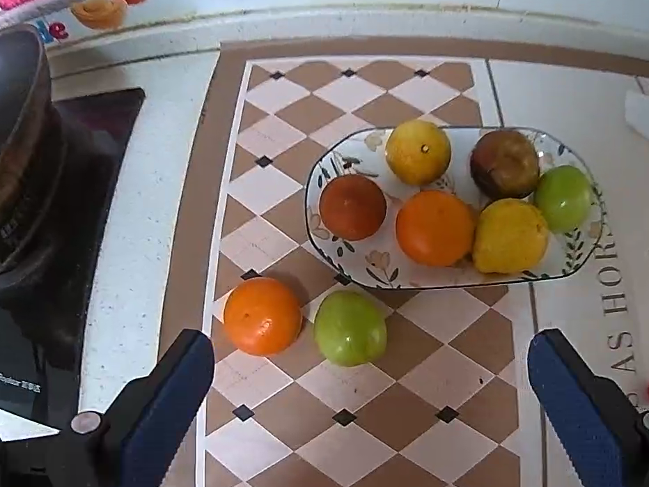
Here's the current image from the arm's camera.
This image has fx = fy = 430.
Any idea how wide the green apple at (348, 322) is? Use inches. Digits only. 2.0
